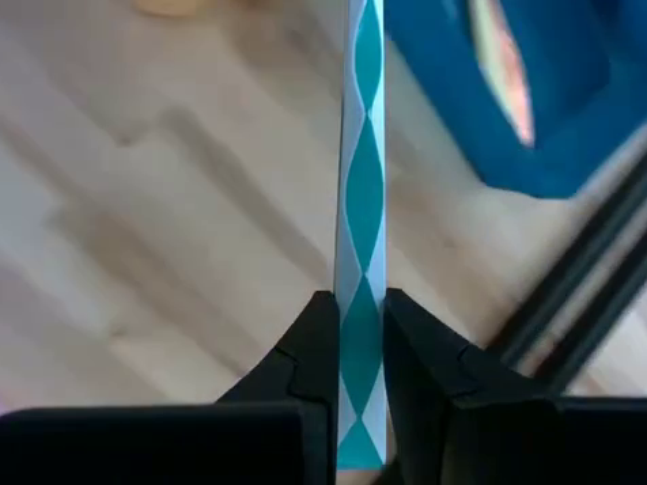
deeper of point (x=182, y=228) and the slim teal-and-white patterned utensil near (x=360, y=175)	point (x=182, y=228)
farther object (point (x=523, y=22) | point (x=46, y=218))	point (x=523, y=22)
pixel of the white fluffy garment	Not in frame.
